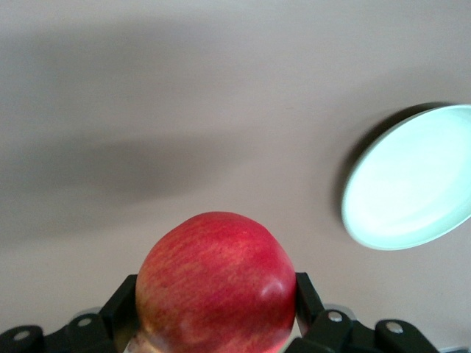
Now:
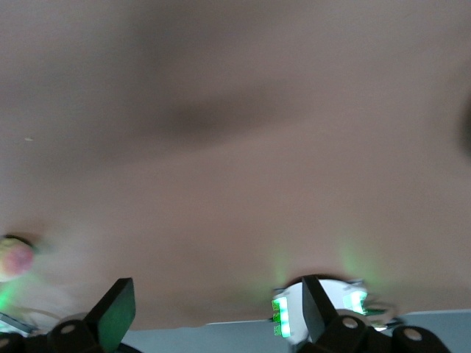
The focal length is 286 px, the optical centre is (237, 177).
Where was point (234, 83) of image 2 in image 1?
[143, 141]
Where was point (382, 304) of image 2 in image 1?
out of view
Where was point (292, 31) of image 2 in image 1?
[198, 105]
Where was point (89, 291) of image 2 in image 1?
out of view
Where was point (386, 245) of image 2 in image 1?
hidden
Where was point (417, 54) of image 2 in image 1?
[295, 138]
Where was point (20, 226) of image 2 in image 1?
out of view
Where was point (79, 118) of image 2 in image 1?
out of view
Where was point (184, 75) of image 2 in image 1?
[93, 128]
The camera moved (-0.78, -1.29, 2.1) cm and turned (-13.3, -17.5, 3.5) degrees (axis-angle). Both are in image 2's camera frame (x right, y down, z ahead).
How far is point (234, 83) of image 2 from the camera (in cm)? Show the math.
Match in image 1: (143, 141)
Lens distortion: small
Without the rotation = (143, 141) rotated by (13.3, 17.5, -3.5) degrees = (227, 77)
Shift in x = 227 - 234 = -7 px, too small to triangulate
Depth ≈ 29.4 cm
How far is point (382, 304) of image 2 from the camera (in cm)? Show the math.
Match in image 1: out of view, so can't triangulate
Depth ≈ 65.9 cm
